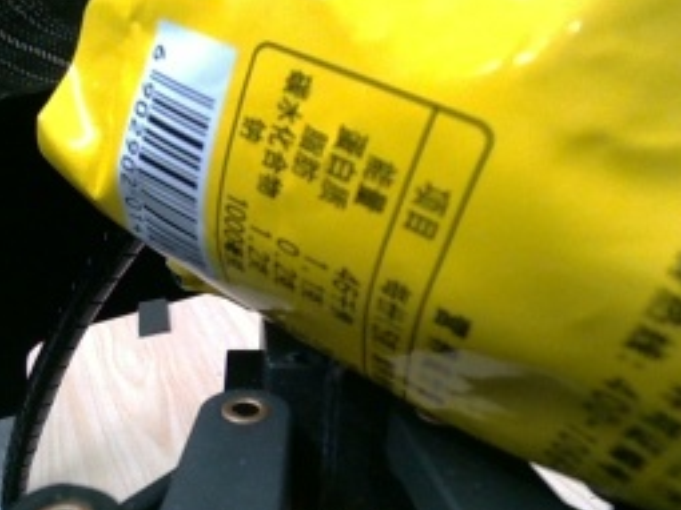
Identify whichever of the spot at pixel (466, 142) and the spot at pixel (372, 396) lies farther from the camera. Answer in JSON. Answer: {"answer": "spot at pixel (372, 396)"}
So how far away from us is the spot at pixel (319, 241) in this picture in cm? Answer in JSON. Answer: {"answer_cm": 7.7}
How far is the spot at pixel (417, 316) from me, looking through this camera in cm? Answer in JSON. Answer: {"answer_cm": 7.5}
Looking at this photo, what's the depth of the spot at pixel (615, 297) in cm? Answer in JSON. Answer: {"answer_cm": 6.5}
